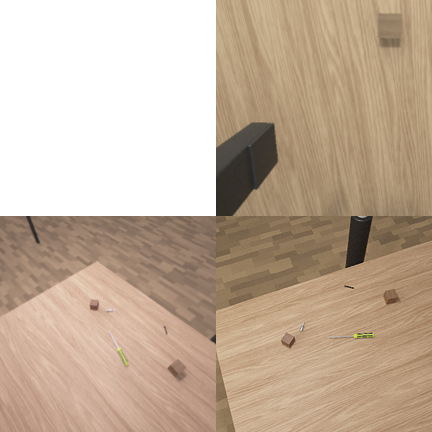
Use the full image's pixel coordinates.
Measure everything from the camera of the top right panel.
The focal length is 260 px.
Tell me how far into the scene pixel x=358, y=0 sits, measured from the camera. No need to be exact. 39 cm.
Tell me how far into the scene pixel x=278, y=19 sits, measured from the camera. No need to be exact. 43 cm.
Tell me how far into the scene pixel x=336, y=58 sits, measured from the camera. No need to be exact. 43 cm.
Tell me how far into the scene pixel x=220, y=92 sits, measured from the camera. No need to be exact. 51 cm.
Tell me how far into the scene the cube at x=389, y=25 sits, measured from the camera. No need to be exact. 35 cm.
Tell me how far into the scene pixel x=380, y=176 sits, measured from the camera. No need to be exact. 49 cm.
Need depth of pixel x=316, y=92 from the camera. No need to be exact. 46 cm.
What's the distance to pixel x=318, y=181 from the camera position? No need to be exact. 53 cm.
